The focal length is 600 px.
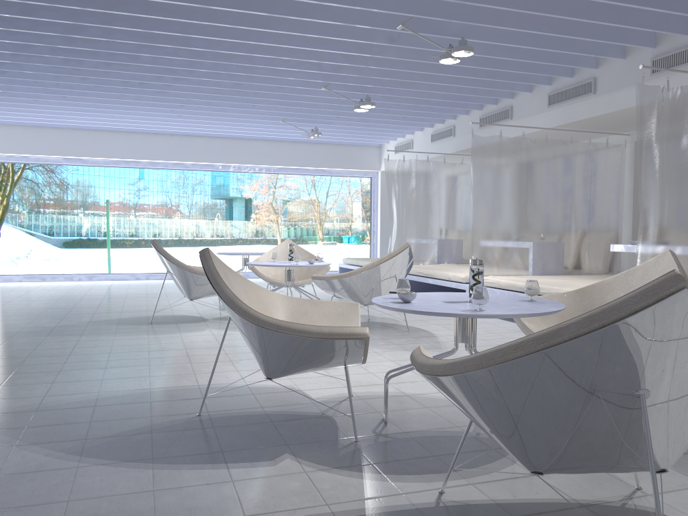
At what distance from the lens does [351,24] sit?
4.65 meters

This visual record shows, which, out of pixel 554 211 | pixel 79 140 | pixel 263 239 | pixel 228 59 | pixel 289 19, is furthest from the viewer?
pixel 263 239

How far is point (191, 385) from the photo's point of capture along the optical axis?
322cm

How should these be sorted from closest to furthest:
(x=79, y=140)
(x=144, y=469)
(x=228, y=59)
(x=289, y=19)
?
(x=144, y=469)
(x=289, y=19)
(x=228, y=59)
(x=79, y=140)

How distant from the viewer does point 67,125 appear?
30.9 ft

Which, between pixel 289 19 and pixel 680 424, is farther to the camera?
pixel 289 19

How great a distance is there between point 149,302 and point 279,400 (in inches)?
175

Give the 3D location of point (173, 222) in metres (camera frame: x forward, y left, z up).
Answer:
(11.74, 3.36, 0.69)

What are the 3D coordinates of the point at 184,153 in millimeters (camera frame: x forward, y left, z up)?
(10037, 2688, 1760)

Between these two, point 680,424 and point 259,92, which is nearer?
point 680,424

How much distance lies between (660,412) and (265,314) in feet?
6.14

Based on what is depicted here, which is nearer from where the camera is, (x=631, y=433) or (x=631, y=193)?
(x=631, y=433)

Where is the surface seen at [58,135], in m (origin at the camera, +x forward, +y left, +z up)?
(9.42, 4.51, 1.94)

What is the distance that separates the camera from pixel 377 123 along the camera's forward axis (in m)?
8.85

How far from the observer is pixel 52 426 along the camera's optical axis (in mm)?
2521

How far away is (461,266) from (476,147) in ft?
7.17

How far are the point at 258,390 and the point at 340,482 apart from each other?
1229mm

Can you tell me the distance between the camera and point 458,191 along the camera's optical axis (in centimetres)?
858

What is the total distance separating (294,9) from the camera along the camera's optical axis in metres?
4.50

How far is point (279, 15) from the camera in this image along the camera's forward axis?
4463 mm

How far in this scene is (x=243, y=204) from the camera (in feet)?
39.9

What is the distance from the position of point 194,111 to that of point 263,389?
611 cm

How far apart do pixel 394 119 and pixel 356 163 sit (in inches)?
99.1
